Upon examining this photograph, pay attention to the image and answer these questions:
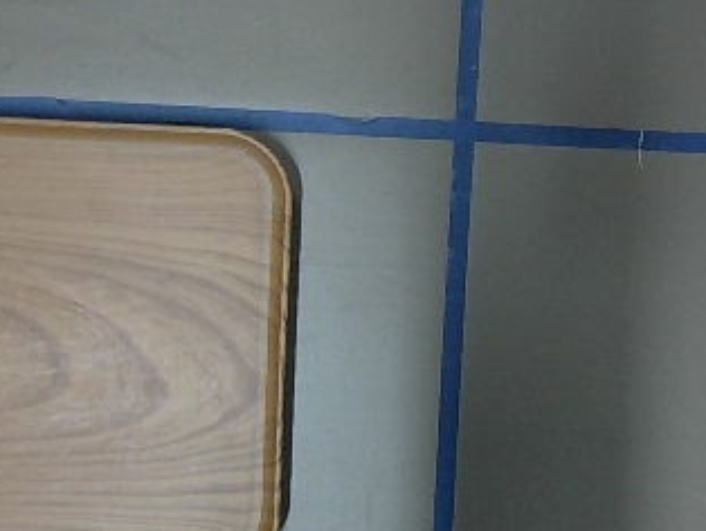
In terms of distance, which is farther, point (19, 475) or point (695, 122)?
point (19, 475)

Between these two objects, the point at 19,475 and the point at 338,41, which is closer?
the point at 338,41

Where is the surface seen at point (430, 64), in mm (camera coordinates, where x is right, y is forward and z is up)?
(37, 501, 98)

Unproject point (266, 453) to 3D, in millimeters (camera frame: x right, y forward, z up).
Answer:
(-42, 530, -93)

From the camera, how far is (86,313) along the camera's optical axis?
52.3 cm

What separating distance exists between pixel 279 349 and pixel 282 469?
6.1cm

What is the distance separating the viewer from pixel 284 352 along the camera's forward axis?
0.52 meters

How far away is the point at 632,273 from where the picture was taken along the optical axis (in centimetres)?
51.1

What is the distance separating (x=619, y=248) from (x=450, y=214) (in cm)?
8.6

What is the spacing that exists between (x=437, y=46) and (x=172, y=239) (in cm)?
15.9

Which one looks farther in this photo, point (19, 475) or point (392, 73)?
point (19, 475)

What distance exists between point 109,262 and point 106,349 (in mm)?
43

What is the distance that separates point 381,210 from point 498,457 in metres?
0.14

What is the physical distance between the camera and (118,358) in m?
0.53

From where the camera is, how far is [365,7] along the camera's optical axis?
49.9cm

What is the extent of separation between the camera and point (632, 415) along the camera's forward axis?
1.708ft

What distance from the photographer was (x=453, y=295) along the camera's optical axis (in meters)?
0.52

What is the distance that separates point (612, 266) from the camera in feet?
1.68

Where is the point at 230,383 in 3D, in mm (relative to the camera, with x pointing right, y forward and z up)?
(-59, 525, -58)

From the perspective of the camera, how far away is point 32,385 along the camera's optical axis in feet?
1.74

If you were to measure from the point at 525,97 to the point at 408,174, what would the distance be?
0.07m
